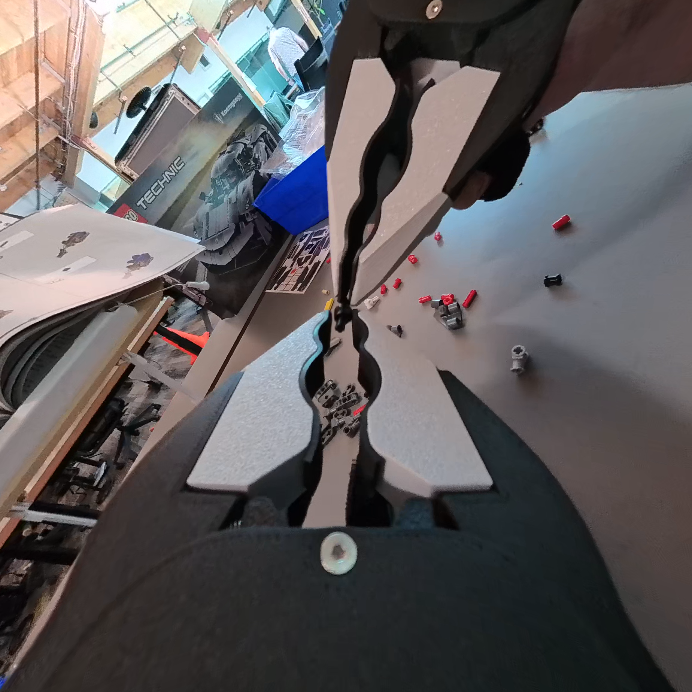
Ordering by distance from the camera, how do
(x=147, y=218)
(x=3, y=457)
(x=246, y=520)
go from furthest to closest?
(x=147, y=218) > (x=3, y=457) > (x=246, y=520)

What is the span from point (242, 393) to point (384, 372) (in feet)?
0.141

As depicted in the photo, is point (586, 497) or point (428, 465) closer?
point (428, 465)

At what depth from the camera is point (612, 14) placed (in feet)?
0.398

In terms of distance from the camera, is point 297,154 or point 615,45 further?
point 297,154

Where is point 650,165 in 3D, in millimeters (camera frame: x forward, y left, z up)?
(202, -200, 120)

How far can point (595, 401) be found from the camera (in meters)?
0.153

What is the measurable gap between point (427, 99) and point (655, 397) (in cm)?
16.3

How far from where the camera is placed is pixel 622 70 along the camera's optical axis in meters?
0.146

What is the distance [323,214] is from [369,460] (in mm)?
568

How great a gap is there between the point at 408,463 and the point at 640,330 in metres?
0.166

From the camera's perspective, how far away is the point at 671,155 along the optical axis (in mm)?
196

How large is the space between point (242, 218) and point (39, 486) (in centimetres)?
147.5

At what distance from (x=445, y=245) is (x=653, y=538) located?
0.248 m

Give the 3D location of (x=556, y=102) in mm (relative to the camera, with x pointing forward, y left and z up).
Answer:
(143, -99, 115)

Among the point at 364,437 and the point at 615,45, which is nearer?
the point at 364,437

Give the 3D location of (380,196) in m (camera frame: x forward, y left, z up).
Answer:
(0.157, -0.017, 0.078)

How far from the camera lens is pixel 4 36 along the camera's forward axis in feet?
10.765

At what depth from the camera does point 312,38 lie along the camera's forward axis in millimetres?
4694

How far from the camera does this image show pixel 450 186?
0.384ft

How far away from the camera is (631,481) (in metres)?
0.130

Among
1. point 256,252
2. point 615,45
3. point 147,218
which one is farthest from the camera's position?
point 256,252

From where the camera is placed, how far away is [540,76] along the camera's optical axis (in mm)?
100
